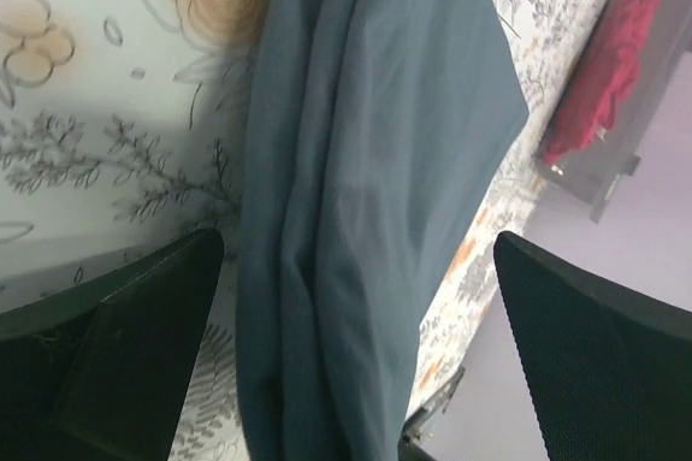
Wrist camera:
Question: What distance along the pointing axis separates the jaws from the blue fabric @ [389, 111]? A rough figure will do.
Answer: about 3 cm

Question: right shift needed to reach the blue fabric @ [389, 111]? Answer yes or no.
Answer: yes

